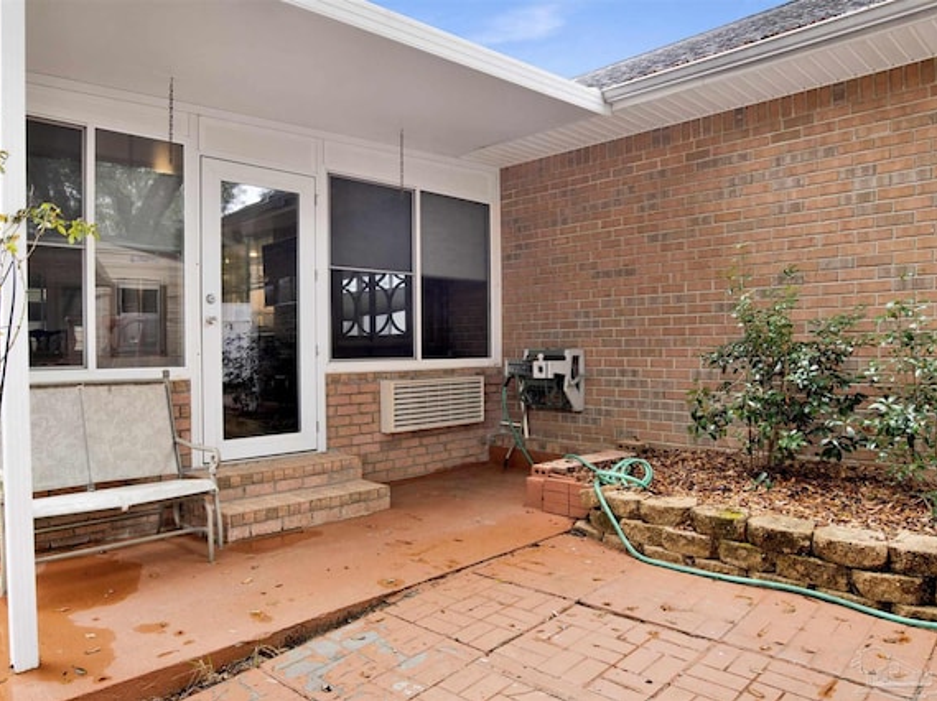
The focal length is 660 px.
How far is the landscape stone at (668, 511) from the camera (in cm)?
363.3
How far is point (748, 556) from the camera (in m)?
3.311
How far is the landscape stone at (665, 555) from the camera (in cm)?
358.6
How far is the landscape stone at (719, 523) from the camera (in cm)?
341.2
